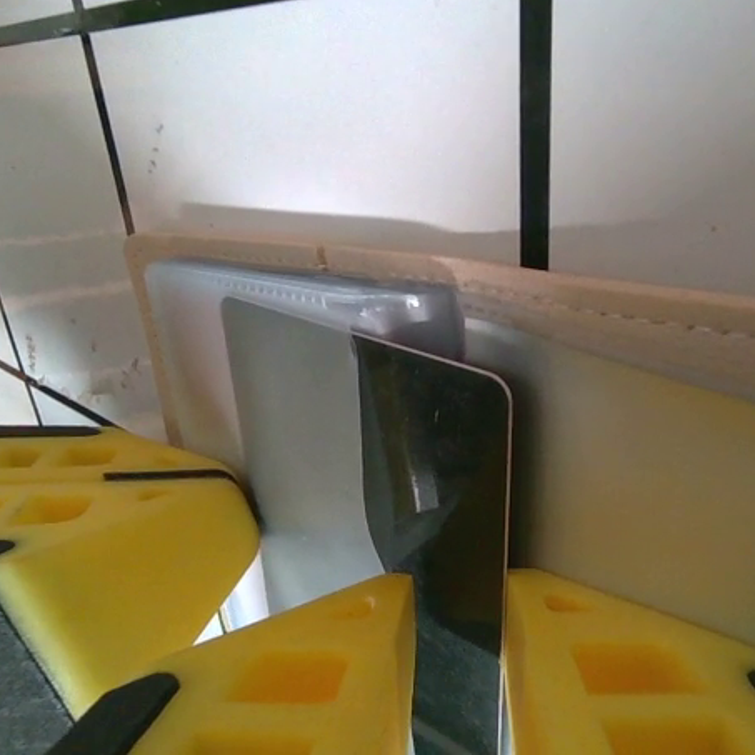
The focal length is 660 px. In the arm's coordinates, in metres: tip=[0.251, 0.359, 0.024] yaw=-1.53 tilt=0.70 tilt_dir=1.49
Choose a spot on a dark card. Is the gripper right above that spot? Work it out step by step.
Dark card: at (445, 489)
Where the gripper would land: (459, 604)
Gap right in the picture ≈ -0.002 m
Gap up in the picture ≈ 0.017 m
Picture right, in the arm's axes = (cos(yaw), sin(yaw)) = (cos(-1.53), sin(-1.53)) = (0.041, -0.999)
Picture up, in the arm's axes = (-sin(yaw), cos(yaw)) = (0.999, 0.041)
Move = gap right × picture right + gap up × picture up = -0.002 × (0.041, -0.999) + 0.017 × (0.999, 0.041) = (0.017, 0.003) m
Goal = tip + move = (0.251, 0.359) + (0.017, 0.003) = (0.268, 0.362) m
Distance to move = √(0.017² + 0.003²) = 0.017 m
Lined up (within 0.02 m)? 0.017 < 0.02, so yes
